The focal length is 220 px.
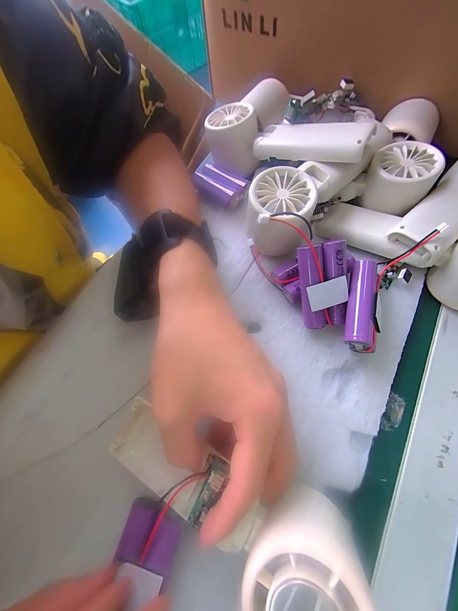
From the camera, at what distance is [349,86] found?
0.789 ft

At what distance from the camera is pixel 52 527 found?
0.152m

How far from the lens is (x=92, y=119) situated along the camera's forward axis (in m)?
0.193

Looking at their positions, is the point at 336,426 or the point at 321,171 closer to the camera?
the point at 336,426

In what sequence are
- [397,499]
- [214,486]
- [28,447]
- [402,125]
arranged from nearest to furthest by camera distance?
[214,486], [397,499], [28,447], [402,125]

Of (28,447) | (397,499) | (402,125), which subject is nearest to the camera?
(397,499)

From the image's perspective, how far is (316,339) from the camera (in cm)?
19.1

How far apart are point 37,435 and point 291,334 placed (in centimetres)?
22.1

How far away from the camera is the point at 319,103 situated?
0.229 m

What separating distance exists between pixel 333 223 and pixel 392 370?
14.1 centimetres

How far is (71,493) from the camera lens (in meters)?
0.162

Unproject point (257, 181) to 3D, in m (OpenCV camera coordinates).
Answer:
(0.024, -0.101, 0.181)

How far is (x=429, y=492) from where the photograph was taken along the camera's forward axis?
0.156 metres

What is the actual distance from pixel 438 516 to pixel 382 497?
0.115ft

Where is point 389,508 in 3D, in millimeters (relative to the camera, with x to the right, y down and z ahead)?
(112, 140, 154)

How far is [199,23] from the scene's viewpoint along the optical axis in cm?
140.5

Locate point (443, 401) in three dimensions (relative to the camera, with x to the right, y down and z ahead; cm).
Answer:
(17.0, 7.6, 17.5)

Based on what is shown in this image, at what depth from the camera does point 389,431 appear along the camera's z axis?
0.172m

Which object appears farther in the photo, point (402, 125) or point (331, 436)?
point (402, 125)

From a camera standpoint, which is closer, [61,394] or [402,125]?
[61,394]

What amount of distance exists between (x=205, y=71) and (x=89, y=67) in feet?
6.743

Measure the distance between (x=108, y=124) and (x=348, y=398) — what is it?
1.006 feet

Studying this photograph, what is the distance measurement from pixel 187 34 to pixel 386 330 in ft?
7.518
